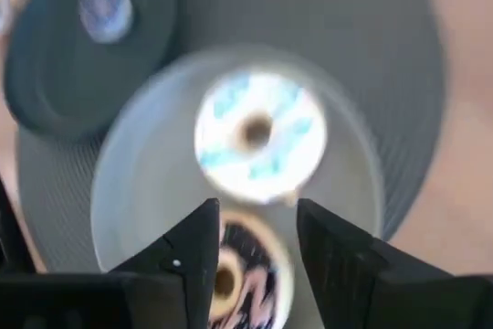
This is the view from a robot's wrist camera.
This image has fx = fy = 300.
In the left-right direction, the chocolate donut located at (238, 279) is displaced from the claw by 0.9 cm left.
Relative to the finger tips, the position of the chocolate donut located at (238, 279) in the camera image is lower.
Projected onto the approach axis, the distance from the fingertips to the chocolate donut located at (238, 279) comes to 3.5 cm.
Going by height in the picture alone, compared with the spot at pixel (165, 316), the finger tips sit higher.
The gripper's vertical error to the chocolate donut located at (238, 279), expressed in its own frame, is 6.1 cm down.
